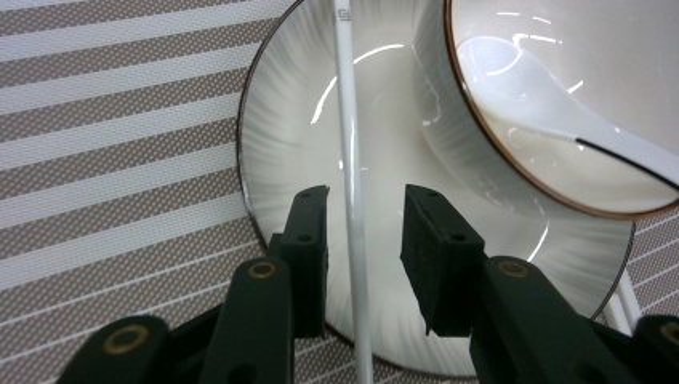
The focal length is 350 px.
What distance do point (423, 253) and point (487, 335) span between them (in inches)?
0.91

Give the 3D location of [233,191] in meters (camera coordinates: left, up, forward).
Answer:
(0.047, 0.001, 0.153)

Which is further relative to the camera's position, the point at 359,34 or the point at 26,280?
the point at 359,34

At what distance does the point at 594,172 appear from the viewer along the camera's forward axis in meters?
0.135

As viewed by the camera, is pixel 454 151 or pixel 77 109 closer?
pixel 454 151

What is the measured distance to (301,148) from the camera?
0.505 feet

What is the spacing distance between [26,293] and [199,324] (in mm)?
113

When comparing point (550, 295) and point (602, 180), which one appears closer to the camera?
point (550, 295)

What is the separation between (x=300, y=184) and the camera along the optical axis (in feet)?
0.493

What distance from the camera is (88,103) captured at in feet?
0.481

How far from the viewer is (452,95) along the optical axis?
10.3 cm

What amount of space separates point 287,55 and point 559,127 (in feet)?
0.374

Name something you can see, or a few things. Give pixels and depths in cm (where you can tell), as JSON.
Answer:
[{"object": "plate", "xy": [276, 120], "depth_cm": 14.6}, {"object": "chopstick", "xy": [349, 184]}]

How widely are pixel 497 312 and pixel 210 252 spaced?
0.119m

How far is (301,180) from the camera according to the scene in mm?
151

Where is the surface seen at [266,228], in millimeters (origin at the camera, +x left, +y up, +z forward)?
(26, -13, 124)

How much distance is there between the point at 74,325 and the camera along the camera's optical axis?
0.132m

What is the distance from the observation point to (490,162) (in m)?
0.104
